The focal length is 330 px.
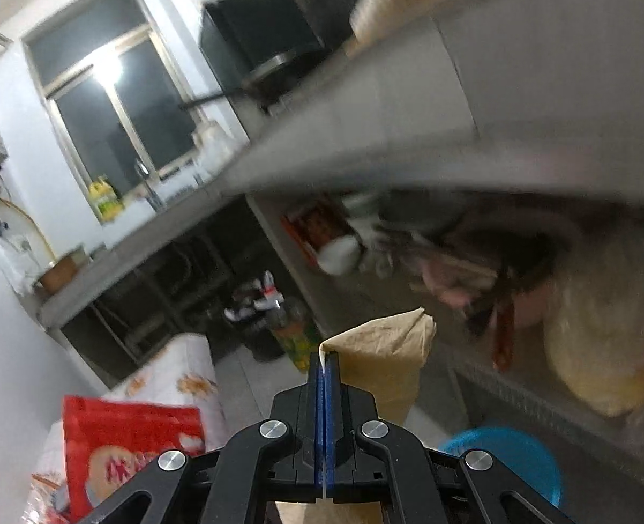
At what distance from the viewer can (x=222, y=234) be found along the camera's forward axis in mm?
1476

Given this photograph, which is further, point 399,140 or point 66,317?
point 66,317

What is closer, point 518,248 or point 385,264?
point 518,248

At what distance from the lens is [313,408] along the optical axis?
89 mm

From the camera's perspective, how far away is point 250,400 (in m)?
1.20

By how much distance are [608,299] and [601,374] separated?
80 mm

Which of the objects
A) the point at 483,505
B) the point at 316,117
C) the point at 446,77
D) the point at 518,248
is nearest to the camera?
the point at 483,505

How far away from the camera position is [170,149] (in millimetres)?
1641

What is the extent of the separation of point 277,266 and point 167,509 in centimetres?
162.0

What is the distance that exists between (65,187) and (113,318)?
0.77 m

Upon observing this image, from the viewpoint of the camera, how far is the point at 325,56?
2.298ft

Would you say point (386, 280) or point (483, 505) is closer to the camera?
point (483, 505)

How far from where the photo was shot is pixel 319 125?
0.829 feet

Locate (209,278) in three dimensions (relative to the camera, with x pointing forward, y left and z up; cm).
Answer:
(148.5, 52.7, -7.1)

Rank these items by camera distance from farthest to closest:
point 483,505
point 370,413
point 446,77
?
point 446,77, point 370,413, point 483,505

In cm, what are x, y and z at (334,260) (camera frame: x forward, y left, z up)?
(87.7, -3.2, 0.3)

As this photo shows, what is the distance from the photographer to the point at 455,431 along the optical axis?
68.8 cm

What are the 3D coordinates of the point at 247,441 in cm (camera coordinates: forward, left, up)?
(7.0, 1.9, -4.3)

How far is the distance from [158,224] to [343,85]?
1093mm

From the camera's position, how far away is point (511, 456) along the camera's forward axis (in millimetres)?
422

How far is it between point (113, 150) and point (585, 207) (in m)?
2.02

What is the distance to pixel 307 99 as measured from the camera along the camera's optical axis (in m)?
0.24

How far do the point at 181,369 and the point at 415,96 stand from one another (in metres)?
0.67
